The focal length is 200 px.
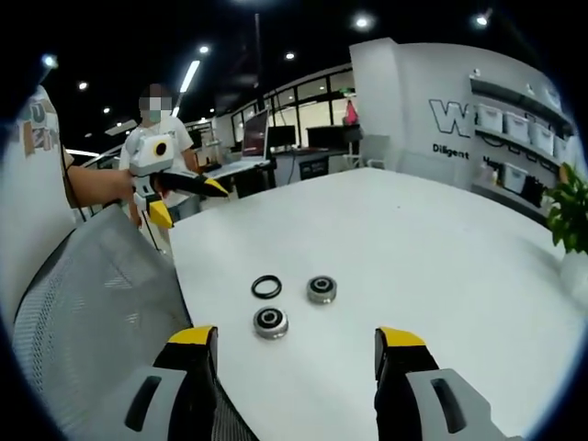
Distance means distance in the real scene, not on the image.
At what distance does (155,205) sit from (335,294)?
0.886ft

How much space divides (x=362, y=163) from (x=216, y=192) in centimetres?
237.4

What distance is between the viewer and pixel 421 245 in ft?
1.124

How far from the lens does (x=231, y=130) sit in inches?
166.78

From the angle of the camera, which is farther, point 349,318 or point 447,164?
point 447,164

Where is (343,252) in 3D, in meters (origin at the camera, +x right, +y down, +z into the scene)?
(0.086, 0.037, 0.351)

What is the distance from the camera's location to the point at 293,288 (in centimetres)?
28.0

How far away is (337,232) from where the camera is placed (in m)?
0.417

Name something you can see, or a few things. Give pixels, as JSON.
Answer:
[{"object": "loose black rubber ring", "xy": [267, 286]}]

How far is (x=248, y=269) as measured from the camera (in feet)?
1.069

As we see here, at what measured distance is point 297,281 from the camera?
0.955ft

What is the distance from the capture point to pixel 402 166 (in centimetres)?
110.8

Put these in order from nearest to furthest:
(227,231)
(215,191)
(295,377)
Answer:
(295,377) → (215,191) → (227,231)

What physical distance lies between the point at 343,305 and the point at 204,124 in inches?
203.14

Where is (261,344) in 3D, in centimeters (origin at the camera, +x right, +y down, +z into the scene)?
(-4.1, 13.1, 19.6)

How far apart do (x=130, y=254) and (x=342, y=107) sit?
3580mm

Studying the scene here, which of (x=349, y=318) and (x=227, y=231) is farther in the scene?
(x=227, y=231)

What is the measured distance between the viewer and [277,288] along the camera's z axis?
276 millimetres
